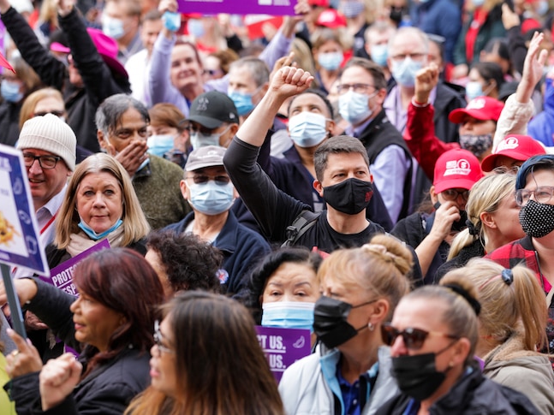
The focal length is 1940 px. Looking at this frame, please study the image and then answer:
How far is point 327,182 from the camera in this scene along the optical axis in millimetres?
11200

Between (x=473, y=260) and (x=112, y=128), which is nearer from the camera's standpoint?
(x=473, y=260)

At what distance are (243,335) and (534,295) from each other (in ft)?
5.92

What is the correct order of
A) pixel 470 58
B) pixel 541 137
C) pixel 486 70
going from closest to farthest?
pixel 541 137 < pixel 486 70 < pixel 470 58

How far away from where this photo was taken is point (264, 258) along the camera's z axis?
9541mm

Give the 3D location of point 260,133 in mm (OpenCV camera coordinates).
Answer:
(-87, -395, 10385)

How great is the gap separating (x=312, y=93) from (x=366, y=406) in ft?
22.9

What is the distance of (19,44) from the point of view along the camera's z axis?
1795cm

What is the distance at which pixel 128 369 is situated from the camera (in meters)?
8.02

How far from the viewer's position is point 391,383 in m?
7.58

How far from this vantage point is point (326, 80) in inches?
891

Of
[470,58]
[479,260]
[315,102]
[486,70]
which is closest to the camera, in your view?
[479,260]

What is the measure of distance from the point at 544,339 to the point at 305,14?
937 cm

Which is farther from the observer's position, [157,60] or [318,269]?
[157,60]

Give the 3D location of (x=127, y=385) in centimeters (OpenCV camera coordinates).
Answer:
(-61, 72, 788)

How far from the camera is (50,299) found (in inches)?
348

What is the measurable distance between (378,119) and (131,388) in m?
7.63

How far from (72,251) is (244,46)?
54.5 ft

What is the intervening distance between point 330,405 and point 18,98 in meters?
12.8

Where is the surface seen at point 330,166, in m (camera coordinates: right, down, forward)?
(0.31, -0.24, 11.24)

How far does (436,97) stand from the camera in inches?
706

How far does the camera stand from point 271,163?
13.4m

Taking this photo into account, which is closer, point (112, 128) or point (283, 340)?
point (283, 340)
